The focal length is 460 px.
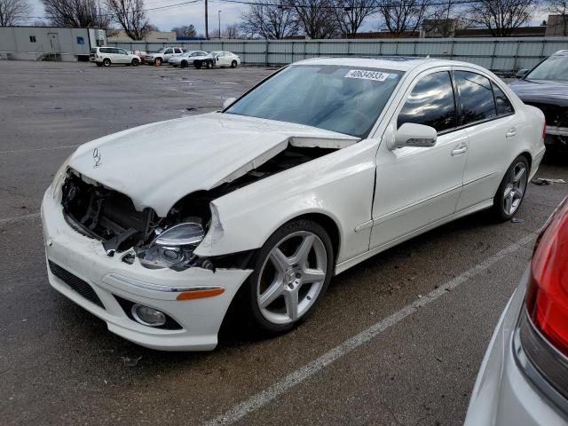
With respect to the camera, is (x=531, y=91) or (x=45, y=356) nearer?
(x=45, y=356)

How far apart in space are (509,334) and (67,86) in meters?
22.0

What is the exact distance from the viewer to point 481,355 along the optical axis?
277cm

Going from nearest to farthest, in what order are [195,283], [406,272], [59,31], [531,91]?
[195,283]
[406,272]
[531,91]
[59,31]

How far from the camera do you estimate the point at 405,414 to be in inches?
90.4

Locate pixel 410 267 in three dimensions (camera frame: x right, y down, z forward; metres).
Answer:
(1.06, 0.46, 3.88)

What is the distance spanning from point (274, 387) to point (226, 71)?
120 feet

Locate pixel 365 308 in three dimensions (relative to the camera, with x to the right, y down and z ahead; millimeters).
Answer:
(571, 671, 3254)

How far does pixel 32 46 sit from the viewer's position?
52.0m

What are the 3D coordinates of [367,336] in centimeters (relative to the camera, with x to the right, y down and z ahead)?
(53, 78, 292)

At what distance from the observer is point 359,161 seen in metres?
3.06

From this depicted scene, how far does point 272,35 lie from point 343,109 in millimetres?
73827

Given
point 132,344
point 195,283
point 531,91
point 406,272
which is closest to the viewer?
point 195,283

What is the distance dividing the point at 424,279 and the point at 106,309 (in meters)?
2.41

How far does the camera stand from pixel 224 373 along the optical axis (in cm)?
256

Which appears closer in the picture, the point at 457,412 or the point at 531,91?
the point at 457,412

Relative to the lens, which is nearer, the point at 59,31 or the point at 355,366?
the point at 355,366

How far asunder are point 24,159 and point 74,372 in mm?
5609

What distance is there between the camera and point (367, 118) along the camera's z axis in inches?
132

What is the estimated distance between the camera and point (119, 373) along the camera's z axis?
2527 mm

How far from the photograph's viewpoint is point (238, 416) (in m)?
2.26

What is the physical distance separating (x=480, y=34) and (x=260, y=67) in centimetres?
3730

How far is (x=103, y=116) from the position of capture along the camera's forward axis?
11695 mm
